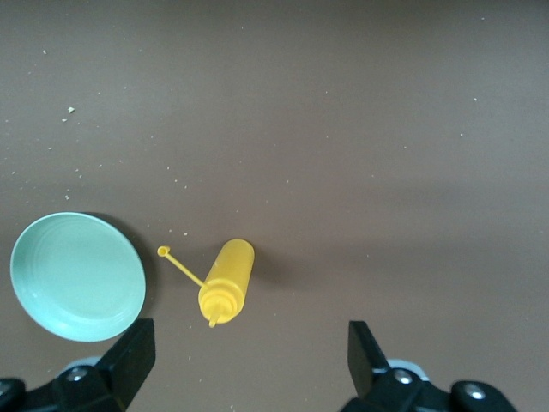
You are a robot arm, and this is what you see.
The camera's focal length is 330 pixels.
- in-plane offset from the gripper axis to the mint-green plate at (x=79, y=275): 28 cm to the left, then 8 cm down.
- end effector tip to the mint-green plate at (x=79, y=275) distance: 44 cm.
